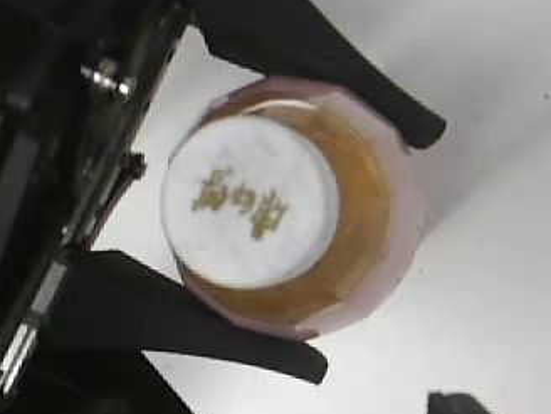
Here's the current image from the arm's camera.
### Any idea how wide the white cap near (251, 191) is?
Around 3.0 cm.

